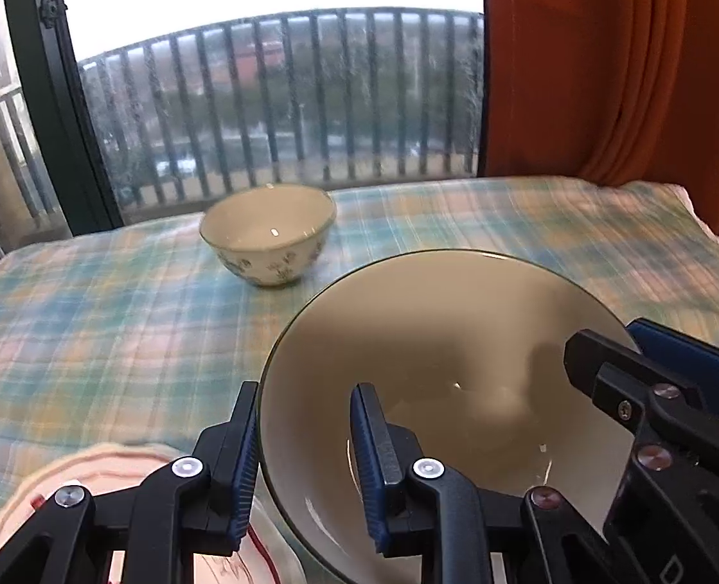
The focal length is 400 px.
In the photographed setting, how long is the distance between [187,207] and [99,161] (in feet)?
0.640

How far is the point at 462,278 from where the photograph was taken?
0.150m

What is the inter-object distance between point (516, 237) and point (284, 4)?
0.470m

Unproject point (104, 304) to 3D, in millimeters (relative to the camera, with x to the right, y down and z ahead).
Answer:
(-265, 14, 351)

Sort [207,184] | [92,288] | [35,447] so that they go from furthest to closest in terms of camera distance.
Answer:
[207,184] > [92,288] > [35,447]

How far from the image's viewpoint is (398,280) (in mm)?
147

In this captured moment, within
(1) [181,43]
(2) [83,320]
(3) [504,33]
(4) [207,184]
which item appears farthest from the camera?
(4) [207,184]

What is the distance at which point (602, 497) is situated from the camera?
0.100 metres

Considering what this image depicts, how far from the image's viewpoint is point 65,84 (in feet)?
1.459

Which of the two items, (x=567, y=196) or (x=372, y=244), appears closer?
(x=372, y=244)

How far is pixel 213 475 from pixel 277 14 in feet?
2.040

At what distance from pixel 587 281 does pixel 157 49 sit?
0.681 m

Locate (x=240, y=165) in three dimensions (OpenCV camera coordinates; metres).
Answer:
(-0.204, -0.223, 0.644)

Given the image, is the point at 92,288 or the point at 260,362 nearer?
the point at 260,362

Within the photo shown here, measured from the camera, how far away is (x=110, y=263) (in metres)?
0.408

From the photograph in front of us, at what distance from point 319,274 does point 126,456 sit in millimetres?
252

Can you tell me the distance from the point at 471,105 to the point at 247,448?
0.679 meters

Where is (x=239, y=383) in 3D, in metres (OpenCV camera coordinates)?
(-0.090, 0.070, 0.284)

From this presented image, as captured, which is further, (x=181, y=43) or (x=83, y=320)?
(x=181, y=43)

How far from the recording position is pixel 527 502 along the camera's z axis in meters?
0.068

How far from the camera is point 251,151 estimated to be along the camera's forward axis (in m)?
0.631

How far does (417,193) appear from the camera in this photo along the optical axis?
49.5 cm

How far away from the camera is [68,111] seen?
1.538 feet
